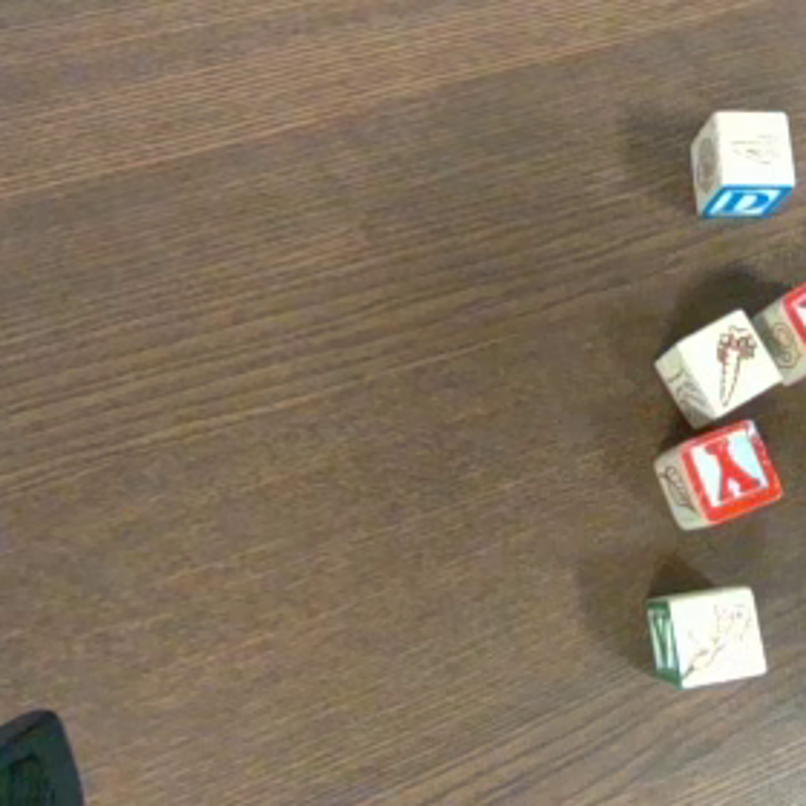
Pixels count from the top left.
**width of the pale cube @ x=715, y=367? Round it. Answer in a sentence.**
From the image, the width of the pale cube @ x=715, y=367 is estimated at 4cm.

**the depth at the pale cube @ x=715, y=367? Round it. Answer in a sentence.**
Measured from the camera, the pale cube @ x=715, y=367 is 34cm away.

